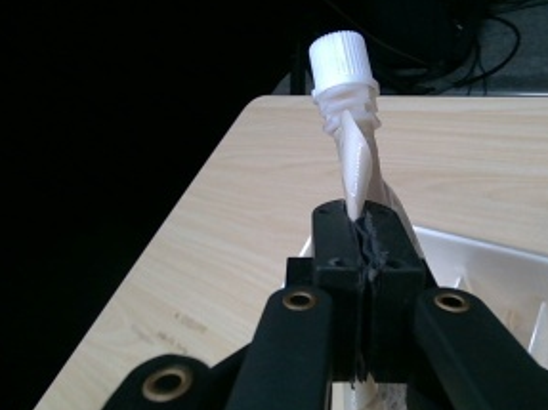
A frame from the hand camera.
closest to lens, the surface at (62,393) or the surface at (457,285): the surface at (457,285)
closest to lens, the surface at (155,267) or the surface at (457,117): the surface at (457,117)
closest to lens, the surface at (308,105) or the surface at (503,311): the surface at (503,311)
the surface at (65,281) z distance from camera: 82.9 centimeters
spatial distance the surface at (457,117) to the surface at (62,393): 49.9 centimeters
